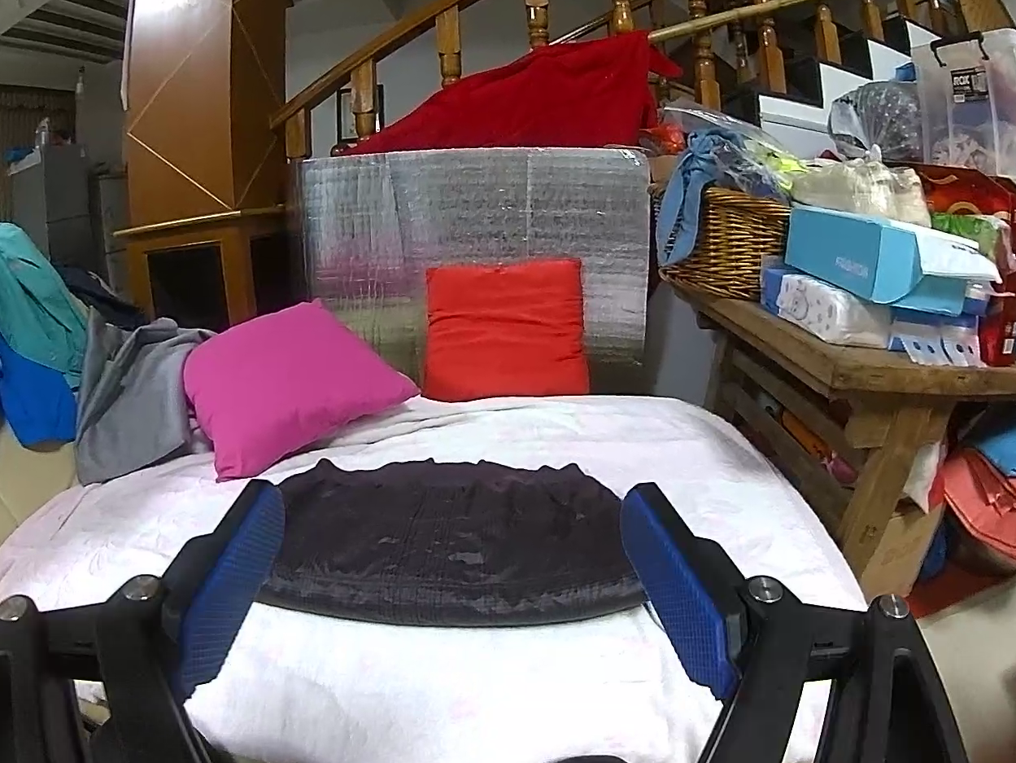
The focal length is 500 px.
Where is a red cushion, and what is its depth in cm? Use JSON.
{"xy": [504, 329], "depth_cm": 121.8}
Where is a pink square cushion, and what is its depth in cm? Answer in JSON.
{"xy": [287, 377], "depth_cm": 88.3}
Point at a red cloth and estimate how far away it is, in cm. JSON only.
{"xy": [577, 94], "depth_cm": 118.0}
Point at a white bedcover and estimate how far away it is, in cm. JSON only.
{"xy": [328, 697], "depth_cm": 39.2}
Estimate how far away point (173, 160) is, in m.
1.141
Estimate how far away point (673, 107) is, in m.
0.833
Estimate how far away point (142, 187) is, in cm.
116.7
